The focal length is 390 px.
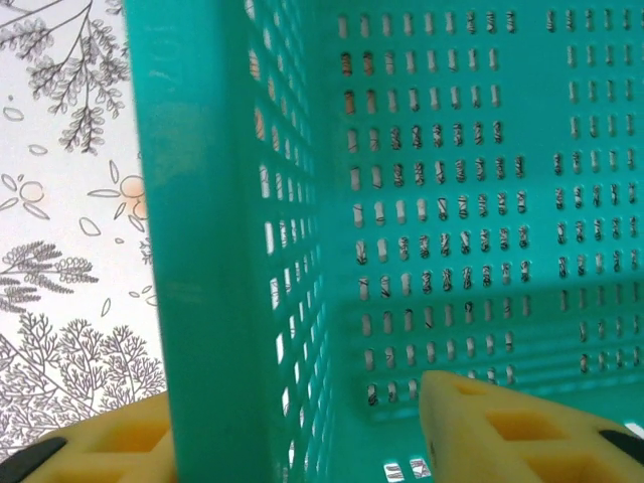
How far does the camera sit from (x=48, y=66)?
14.5 centimetres

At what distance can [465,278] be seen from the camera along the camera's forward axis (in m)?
0.158

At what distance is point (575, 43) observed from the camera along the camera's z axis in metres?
0.154

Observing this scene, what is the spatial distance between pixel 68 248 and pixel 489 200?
0.165m

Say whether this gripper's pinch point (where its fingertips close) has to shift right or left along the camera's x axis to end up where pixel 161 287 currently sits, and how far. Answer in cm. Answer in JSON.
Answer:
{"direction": "left", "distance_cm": 2.1}

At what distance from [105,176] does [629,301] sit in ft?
0.724

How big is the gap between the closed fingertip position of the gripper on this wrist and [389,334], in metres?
0.071

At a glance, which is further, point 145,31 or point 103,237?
point 103,237

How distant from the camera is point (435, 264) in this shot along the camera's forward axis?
15.7 centimetres

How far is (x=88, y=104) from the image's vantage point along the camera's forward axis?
148 millimetres

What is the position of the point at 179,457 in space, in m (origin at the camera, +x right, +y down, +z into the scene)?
(-0.019, 0.028, 0.050)

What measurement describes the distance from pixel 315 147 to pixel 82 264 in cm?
10.1

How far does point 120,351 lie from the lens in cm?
15.4

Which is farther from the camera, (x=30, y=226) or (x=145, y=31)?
(x=30, y=226)

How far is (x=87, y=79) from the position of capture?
5.80 inches

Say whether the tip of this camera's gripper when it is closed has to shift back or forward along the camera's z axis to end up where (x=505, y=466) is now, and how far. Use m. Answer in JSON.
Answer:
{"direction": "back", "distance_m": 0.038}

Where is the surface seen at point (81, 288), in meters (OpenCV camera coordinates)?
(-0.095, 0.018, 0.151)

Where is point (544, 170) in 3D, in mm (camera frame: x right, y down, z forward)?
(88, -28, 156)

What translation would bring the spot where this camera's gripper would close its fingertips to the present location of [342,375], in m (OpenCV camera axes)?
(0.006, 0.018, 0.064)

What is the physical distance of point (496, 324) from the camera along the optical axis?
6.30 inches

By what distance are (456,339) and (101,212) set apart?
14.9cm

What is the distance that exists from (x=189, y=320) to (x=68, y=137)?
0.450 feet

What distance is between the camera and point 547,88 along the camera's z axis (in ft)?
0.505

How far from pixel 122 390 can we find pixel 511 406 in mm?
145

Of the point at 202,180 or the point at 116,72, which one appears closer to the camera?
the point at 202,180
